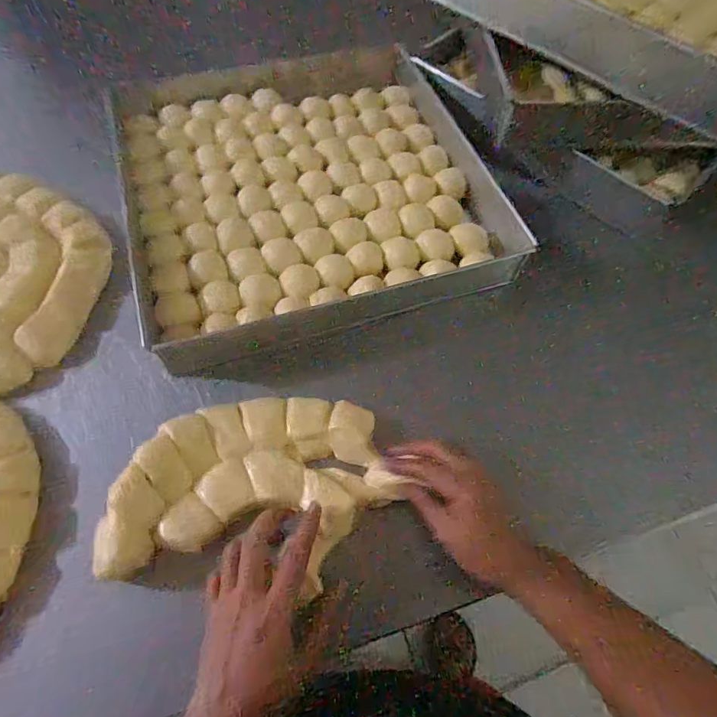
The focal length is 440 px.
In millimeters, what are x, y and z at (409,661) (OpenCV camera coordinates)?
(36, 217, 317)

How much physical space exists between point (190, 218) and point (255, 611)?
419 mm

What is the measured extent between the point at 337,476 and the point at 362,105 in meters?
0.528

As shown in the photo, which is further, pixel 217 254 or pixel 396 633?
pixel 217 254

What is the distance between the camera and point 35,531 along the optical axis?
0.375 meters

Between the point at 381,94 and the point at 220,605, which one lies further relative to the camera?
the point at 381,94

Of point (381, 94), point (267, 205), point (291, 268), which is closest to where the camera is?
point (291, 268)

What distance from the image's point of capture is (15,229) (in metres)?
0.505

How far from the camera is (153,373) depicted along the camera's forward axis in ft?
1.480

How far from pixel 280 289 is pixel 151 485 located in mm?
229

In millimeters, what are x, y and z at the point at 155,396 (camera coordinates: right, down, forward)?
(-205, 38, 443)

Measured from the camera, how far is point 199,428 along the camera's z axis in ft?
1.300

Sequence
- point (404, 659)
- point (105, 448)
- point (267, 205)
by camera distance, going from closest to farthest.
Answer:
point (404, 659), point (105, 448), point (267, 205)

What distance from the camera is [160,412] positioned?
0.437 m

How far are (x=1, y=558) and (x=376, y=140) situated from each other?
1.984 feet

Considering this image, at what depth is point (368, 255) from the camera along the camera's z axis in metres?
0.500

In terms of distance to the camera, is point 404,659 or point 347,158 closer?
point 404,659

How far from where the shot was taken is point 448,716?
11.78 inches

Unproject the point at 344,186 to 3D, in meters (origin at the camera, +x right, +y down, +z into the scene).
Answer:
(-0.018, -0.219, 0.552)

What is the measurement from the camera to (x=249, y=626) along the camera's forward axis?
0.990ft

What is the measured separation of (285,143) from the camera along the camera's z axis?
58.0cm

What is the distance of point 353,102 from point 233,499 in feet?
1.854

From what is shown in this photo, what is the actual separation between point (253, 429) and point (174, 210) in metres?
0.290
